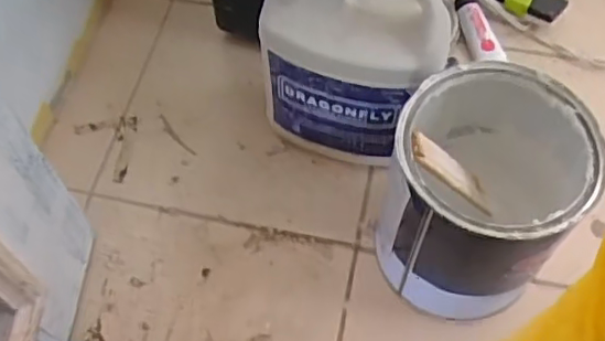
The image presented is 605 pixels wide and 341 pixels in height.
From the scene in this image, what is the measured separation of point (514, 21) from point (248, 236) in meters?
0.45

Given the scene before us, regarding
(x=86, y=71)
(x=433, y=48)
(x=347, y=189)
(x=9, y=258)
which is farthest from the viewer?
(x=86, y=71)

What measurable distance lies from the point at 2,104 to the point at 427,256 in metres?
0.37

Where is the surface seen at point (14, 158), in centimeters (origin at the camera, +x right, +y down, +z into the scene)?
(-23.4, -1.0, 53.5)

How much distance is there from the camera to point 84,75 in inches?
33.52

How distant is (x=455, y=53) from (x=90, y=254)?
20.23 inches

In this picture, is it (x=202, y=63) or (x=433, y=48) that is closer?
(x=433, y=48)

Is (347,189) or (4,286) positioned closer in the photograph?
(4,286)

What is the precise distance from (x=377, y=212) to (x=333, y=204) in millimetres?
54

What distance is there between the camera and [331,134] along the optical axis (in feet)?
2.39

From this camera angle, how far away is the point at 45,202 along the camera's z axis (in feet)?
1.95

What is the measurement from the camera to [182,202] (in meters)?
0.76

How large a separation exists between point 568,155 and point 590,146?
0.06 meters

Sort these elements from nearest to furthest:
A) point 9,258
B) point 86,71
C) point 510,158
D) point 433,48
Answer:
point 9,258 → point 433,48 → point 510,158 → point 86,71

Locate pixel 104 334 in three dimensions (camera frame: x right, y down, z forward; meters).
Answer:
(-0.204, 0.168, 0.680)

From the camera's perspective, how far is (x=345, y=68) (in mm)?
620

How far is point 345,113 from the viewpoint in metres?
0.68

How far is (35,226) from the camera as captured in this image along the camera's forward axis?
1.914 ft

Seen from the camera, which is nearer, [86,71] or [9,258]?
[9,258]

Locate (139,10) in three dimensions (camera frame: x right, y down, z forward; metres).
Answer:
(-0.227, -0.222, 0.915)

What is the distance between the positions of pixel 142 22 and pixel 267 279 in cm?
41.3

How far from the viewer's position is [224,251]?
721 millimetres

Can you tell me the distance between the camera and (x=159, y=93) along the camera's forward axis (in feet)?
2.75
